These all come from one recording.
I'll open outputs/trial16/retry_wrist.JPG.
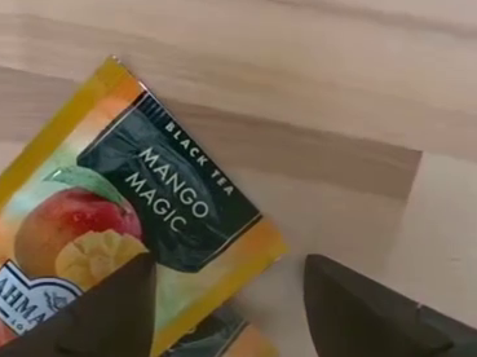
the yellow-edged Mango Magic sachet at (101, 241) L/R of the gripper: left
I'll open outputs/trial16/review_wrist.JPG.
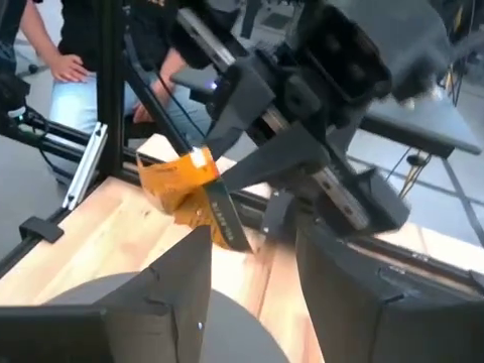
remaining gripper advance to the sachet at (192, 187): 2.2 cm
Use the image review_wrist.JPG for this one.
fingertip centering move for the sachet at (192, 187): left: 2.4 cm; up: 1.0 cm
